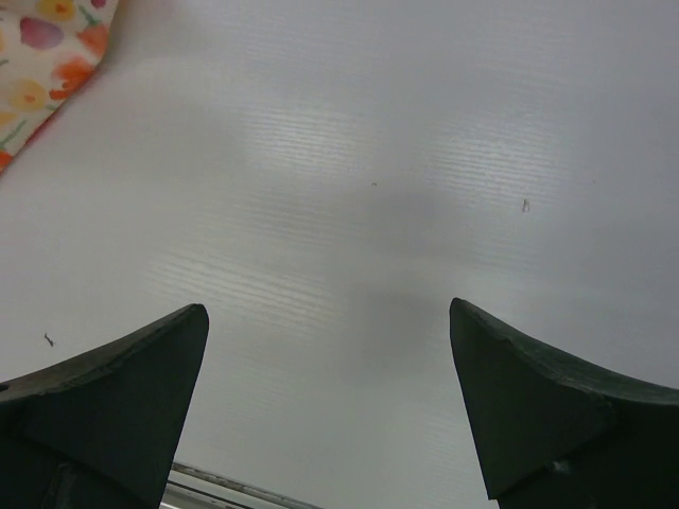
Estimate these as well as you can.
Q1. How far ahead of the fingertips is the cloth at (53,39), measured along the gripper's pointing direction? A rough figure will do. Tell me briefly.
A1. 188 millimetres or so.

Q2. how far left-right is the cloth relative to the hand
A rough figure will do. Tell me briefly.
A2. Close to 172 millimetres to the left.

